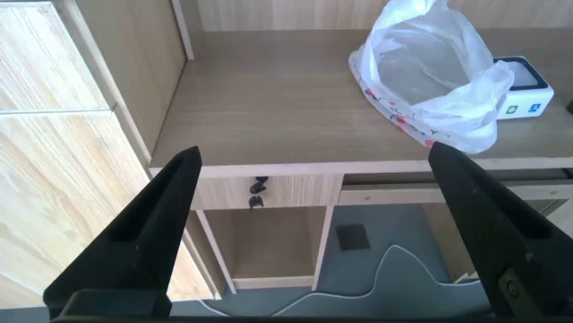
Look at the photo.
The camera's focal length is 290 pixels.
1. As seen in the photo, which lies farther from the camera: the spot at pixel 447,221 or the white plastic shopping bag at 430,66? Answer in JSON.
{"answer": "spot at pixel 447,221"}
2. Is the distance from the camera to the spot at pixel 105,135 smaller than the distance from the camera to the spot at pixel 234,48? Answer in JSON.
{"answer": true}
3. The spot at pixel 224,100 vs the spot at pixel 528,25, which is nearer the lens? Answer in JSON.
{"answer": "spot at pixel 224,100"}
